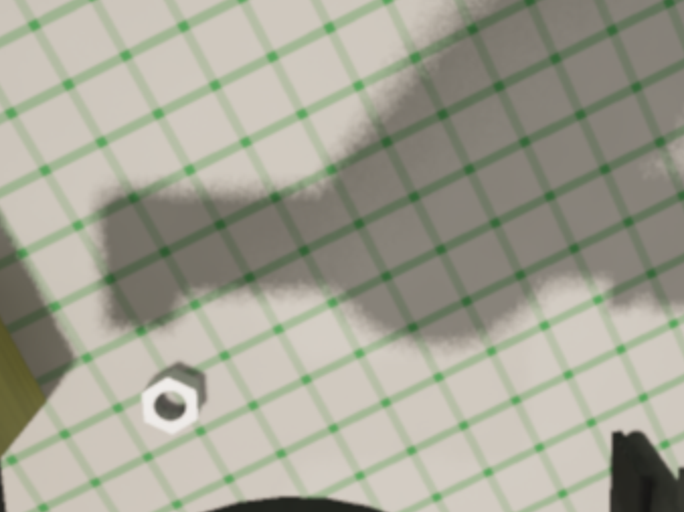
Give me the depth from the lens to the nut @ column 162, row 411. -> about 223 mm
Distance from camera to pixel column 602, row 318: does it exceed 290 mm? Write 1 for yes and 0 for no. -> 0
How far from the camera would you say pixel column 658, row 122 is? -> about 205 mm
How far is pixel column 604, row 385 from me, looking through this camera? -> about 223 mm
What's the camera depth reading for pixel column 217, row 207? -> about 212 mm
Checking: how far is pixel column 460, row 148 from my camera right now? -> about 208 mm
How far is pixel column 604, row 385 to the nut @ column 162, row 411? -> about 113 mm
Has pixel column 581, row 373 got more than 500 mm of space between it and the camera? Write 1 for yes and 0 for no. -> 0
